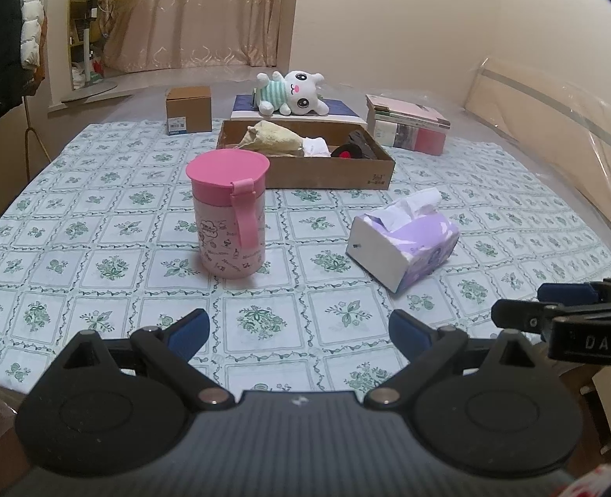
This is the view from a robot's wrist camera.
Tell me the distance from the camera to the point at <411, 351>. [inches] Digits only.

4.5

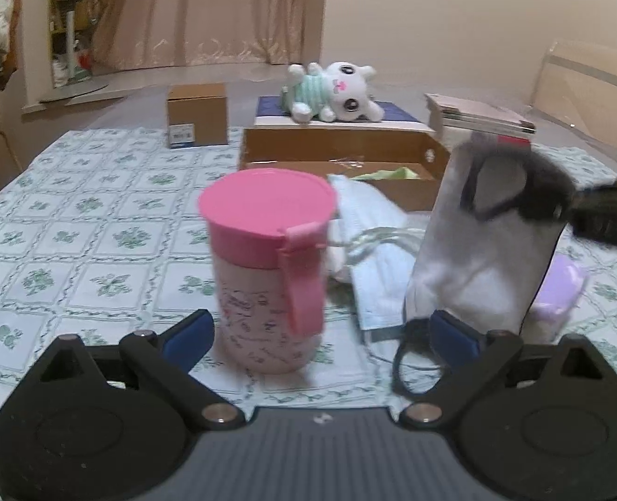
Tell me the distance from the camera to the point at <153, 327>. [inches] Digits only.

11.2

